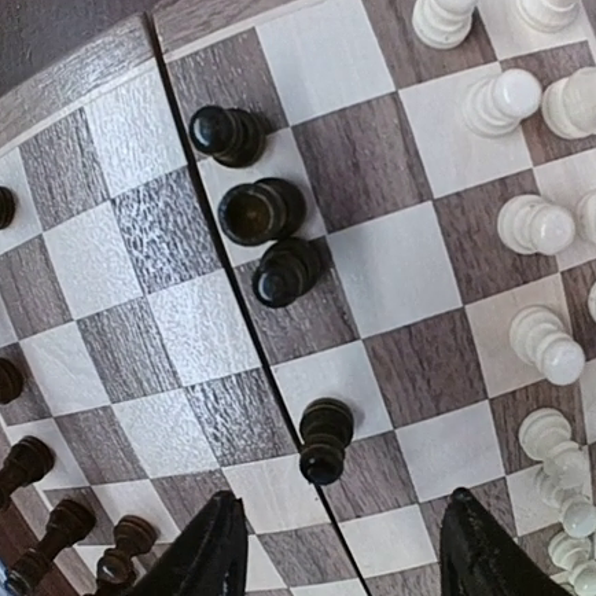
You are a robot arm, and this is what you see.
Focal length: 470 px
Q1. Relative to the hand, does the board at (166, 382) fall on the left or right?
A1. Left.

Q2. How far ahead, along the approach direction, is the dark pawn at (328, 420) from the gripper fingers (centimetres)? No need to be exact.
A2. 3 centimetres.

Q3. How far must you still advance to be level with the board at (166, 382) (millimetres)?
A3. 47 millimetres.

